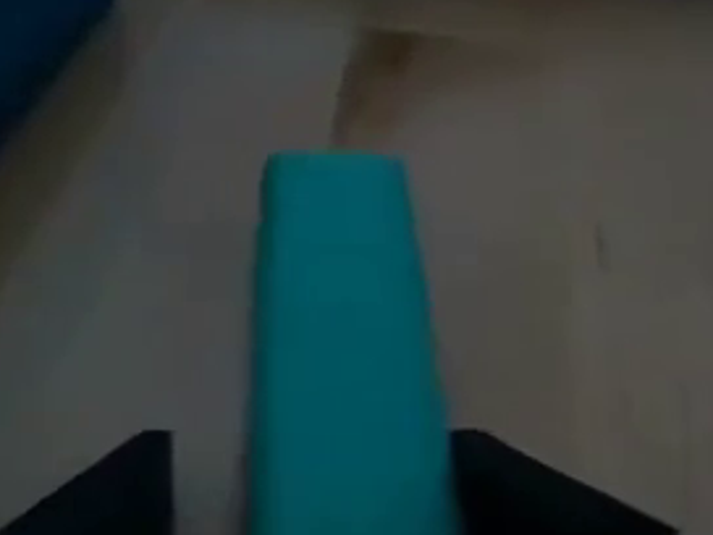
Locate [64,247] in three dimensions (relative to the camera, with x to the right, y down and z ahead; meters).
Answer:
(-0.049, -0.003, 0.138)

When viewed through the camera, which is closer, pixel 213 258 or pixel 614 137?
pixel 213 258

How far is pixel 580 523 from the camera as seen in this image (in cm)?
8.0

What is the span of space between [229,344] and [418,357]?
32 mm

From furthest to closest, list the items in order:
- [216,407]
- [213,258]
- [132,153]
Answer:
[132,153], [213,258], [216,407]

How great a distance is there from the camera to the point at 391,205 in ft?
0.423

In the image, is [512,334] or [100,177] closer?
[512,334]

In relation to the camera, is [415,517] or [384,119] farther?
[384,119]

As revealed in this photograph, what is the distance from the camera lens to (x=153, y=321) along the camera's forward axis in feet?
0.420

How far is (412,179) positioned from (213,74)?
0.175 feet

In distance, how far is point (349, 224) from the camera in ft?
0.409

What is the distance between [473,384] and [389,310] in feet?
0.068

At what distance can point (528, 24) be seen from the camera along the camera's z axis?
0.684ft

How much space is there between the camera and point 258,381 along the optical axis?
0.103 meters

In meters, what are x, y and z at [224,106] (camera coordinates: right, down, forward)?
(-0.027, -0.033, 0.174)

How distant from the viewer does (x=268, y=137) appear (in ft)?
0.548

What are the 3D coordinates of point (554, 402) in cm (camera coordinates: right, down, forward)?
(2.7, 1.9, 12.4)

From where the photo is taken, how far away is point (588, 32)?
8.15 inches

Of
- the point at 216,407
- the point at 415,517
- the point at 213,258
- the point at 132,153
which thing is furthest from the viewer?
the point at 132,153

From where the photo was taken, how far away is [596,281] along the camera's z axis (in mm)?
144

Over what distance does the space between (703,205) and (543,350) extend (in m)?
0.051

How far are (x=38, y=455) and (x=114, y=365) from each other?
0.060 feet

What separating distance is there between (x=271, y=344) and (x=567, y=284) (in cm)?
5.8
